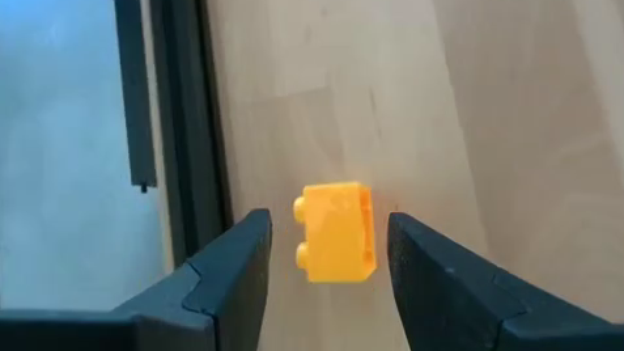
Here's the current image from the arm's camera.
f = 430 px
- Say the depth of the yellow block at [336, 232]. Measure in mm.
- 141 mm
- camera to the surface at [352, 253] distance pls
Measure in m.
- 0.138 m
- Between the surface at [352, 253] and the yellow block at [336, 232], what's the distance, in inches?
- 0.3 in
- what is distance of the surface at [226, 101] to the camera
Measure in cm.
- 19.0 cm
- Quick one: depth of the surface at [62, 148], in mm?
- 1223 mm
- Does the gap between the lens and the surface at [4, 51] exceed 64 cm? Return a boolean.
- true
